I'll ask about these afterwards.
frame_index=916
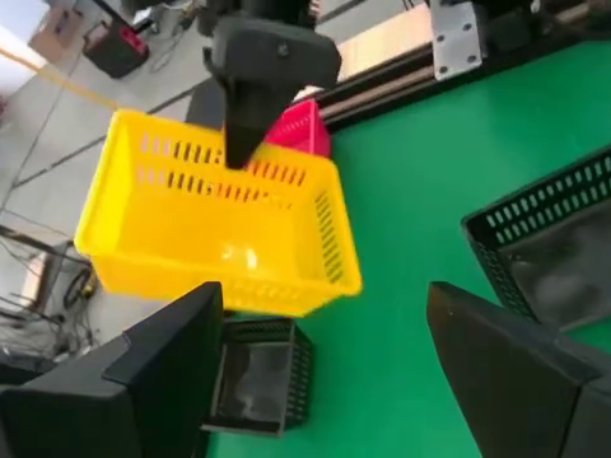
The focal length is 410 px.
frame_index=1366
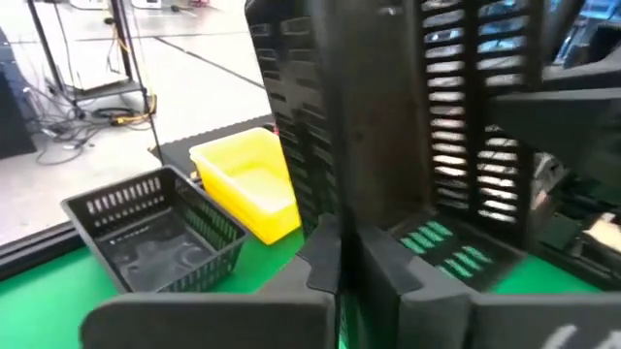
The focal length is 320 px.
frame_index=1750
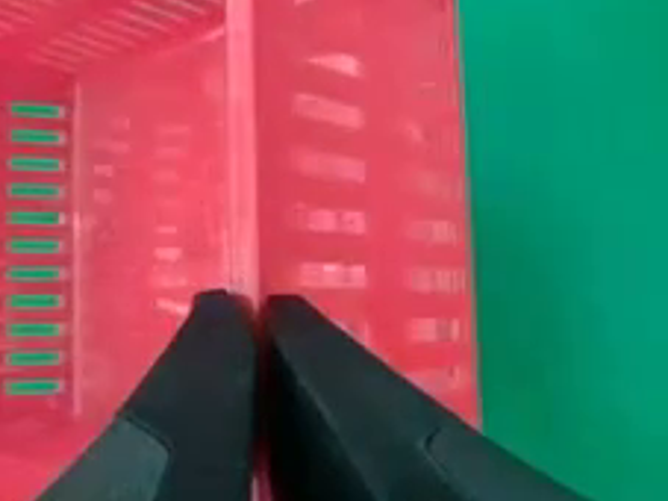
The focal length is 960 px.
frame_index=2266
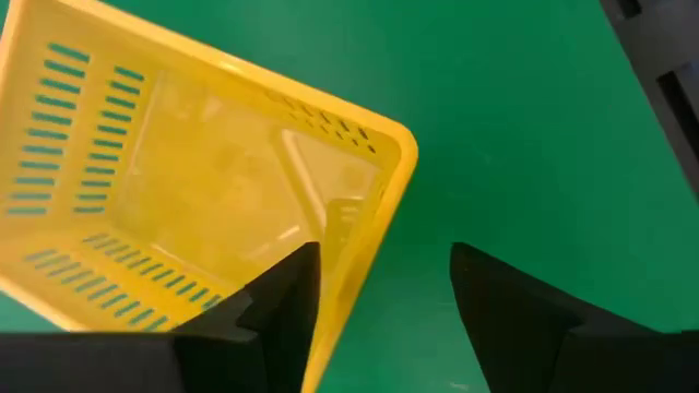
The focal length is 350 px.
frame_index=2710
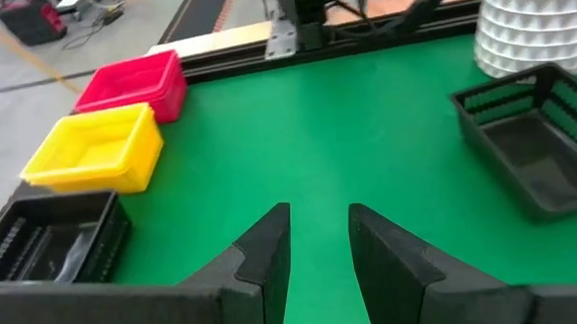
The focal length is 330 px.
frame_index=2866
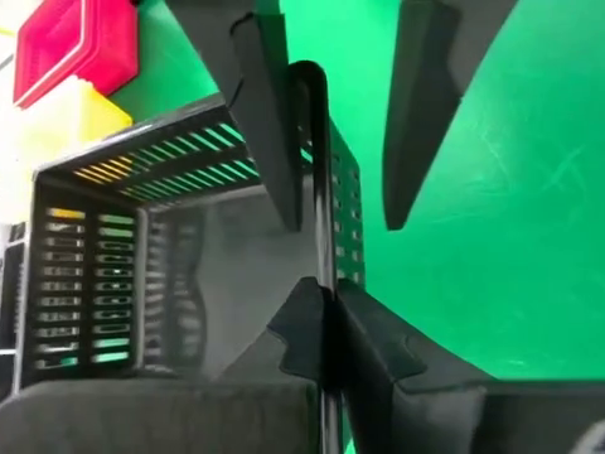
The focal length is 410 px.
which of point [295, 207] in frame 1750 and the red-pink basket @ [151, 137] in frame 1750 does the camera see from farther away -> the red-pink basket @ [151, 137] in frame 1750
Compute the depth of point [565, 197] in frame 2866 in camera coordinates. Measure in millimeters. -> 204 mm
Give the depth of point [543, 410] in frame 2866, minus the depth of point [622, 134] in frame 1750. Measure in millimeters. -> -209 mm
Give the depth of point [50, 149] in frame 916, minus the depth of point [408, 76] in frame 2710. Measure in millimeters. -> 3792 mm
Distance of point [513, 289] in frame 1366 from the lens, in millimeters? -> 340 mm
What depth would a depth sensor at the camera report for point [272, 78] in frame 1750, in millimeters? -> 113 mm
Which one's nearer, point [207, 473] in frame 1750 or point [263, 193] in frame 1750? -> point [207, 473] in frame 1750
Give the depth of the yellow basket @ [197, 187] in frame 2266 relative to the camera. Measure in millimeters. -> 175 mm
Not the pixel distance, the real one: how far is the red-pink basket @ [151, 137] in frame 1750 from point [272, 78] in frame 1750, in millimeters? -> 103 mm
